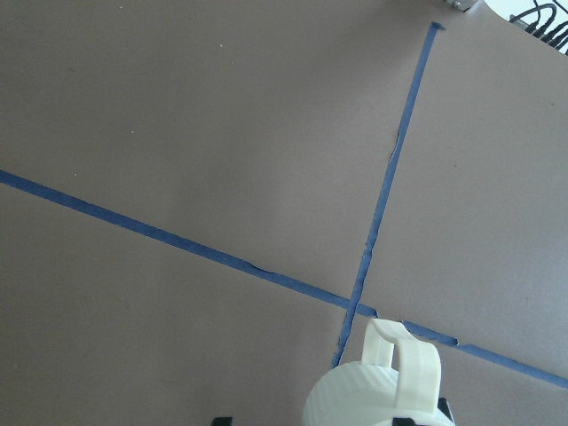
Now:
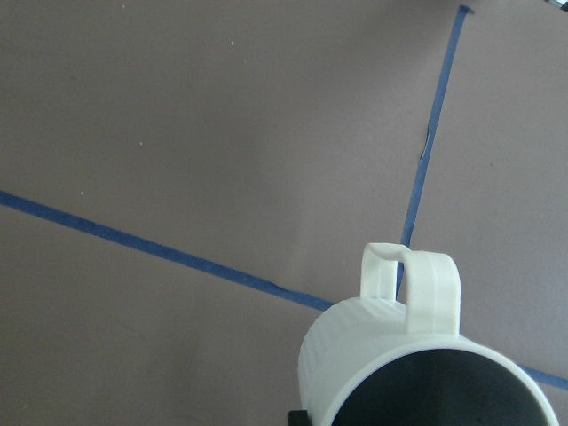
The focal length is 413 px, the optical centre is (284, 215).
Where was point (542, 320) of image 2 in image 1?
[496, 306]
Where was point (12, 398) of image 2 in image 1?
out of view
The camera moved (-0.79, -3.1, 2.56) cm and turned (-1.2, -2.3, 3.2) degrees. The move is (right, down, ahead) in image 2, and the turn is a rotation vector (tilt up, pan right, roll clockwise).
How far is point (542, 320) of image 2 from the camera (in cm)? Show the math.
In image 1: (496, 306)
Lens distortion: small
With the camera's turn undone = (496, 306) rotated by (1.2, 2.3, -3.2) degrees = (521, 286)
Shift in y = 286 - 320 = -34 px
Pixels from centre = 286 - 215 = 71 px
Depth = (focal length * move down - pixels from centre * move ahead) / shift = (413 * (-3.1) - 71 * 2.56) / (-34) = (-1280.3 - 181.76) / (-34) = -1462.06 / (-34) = 43.0 cm
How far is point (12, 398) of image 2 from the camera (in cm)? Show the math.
In image 1: out of view, so can't triangulate
Depth ~ 30.8 cm
